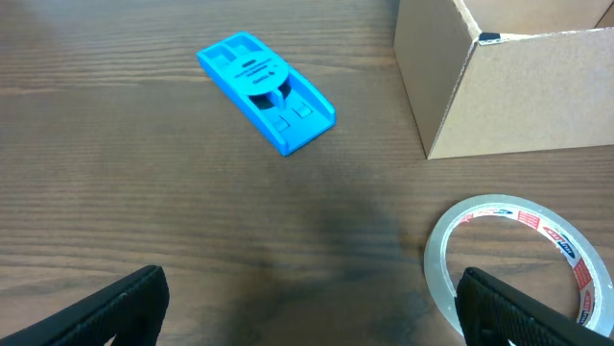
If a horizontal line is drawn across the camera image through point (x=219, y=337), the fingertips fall above it.
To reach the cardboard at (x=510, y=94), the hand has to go right.
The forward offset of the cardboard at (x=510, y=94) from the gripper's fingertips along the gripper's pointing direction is 10.7 centimetres.
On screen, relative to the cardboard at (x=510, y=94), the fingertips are lower.
